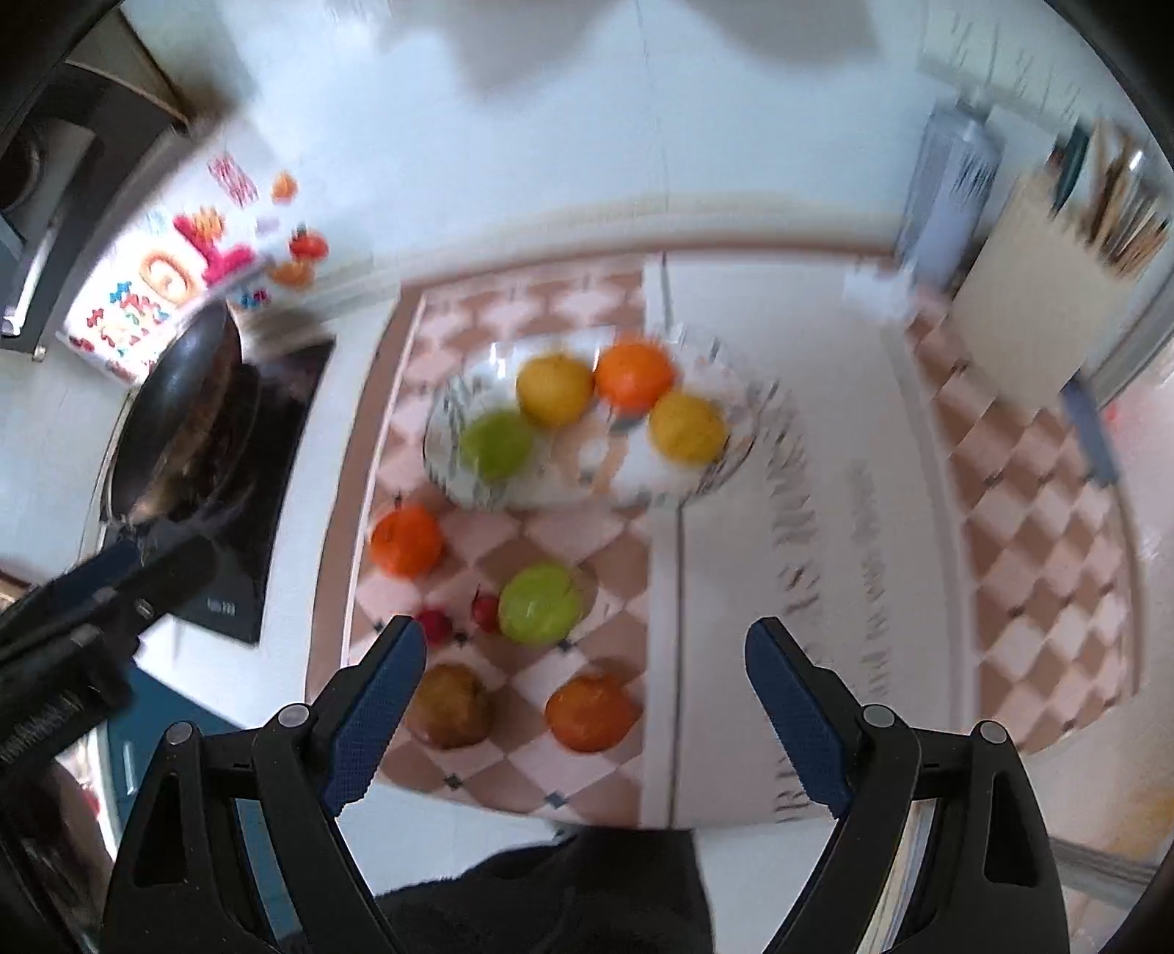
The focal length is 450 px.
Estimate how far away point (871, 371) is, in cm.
34.2
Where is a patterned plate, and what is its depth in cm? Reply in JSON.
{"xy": [605, 459], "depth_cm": 35.7}
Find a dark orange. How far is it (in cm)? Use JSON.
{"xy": [593, 713], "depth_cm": 25.4}
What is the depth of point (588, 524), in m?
0.348
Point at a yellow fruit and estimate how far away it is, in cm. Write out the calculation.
Location: (687, 428)
Edges: (649, 416), (725, 441)
Apparent size = sqrt((725 - 649)^2 + (441 - 416)^2) = 80 px
Actual size: about 5.6 cm
Depth = focal length * actual size / apparent size = 450 * 5.6 / 80 = 31.5 cm
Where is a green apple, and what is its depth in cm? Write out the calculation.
Location: (540, 607)
Edges: (498, 619), (578, 592)
Apparent size = sqrt((578 - 498)^2 + (619 - 592)^2) = 84 px
Actual size: about 5.7 cm
Depth = focal length * actual size / apparent size = 450 * 5.7 / 84 = 30.5 cm
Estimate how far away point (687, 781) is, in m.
0.265
